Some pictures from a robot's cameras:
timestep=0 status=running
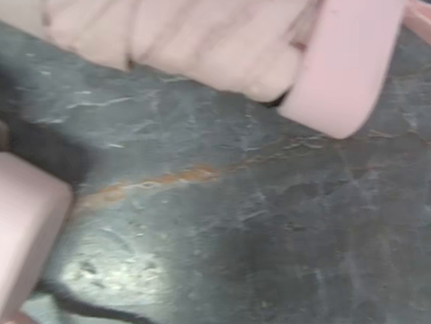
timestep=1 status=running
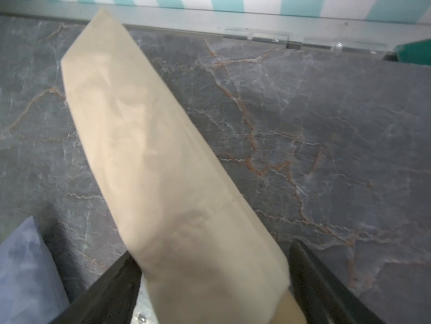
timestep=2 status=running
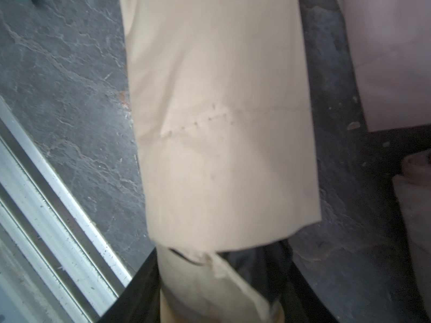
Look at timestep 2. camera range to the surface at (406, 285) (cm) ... 10
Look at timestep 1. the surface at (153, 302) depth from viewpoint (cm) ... 8
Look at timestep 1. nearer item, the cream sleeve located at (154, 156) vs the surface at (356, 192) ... cream sleeve located at (154, 156)
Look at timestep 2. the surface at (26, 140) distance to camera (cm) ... 12
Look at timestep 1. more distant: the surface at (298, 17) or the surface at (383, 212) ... surface at (298, 17)
